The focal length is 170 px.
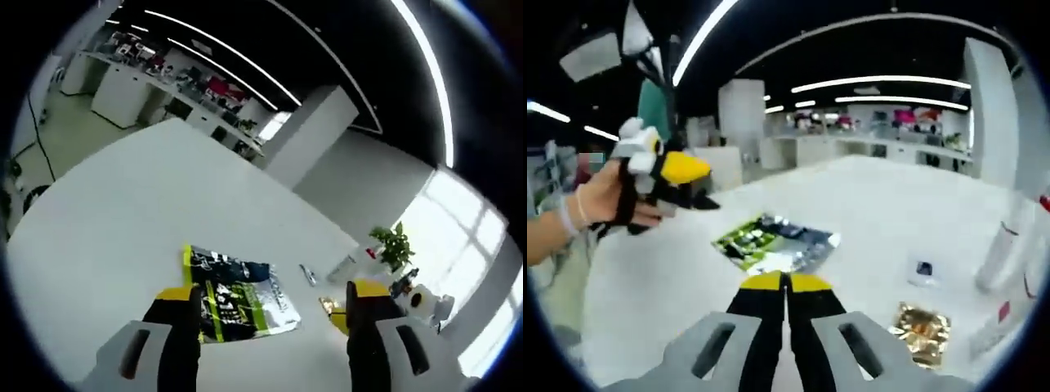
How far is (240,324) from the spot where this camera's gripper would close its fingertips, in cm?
9.2

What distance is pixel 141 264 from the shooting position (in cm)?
13.1

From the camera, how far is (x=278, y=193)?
0.826 m

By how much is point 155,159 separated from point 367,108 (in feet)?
10.700

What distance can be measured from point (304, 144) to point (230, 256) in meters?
2.744

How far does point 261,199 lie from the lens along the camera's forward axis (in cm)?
56.6

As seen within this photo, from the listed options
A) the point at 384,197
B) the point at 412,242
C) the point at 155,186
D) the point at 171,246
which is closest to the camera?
the point at 171,246

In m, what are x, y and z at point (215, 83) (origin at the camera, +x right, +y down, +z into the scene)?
(-1.401, -3.223, 3.541)

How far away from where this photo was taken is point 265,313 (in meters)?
0.195

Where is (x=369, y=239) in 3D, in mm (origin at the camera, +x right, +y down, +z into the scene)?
(1505, 508, 2263)

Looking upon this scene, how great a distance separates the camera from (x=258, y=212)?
0.461 metres

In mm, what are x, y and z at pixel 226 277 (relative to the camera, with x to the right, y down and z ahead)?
(-55, 92, 205)

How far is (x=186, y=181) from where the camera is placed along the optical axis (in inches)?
12.78

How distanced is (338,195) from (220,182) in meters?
2.913

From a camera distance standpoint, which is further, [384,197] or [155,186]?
[384,197]

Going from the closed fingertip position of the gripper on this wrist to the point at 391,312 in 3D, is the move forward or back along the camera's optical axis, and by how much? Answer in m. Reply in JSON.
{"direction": "back", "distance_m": 0.068}

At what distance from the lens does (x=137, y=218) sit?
0.167m

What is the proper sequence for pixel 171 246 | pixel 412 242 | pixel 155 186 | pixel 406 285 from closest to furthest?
pixel 171 246
pixel 155 186
pixel 406 285
pixel 412 242

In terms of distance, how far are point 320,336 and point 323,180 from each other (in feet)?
11.337

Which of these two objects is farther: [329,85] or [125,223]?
[329,85]

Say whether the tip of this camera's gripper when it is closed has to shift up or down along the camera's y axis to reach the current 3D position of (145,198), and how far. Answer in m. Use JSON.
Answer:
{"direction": "up", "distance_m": 0.062}

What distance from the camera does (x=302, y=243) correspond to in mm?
496

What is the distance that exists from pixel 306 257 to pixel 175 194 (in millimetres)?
344

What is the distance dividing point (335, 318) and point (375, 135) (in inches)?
144.79

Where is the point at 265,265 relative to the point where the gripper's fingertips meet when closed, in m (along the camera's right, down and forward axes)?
(-0.004, 0.053, 0.163)

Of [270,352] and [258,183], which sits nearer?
[270,352]

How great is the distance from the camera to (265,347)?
147 mm
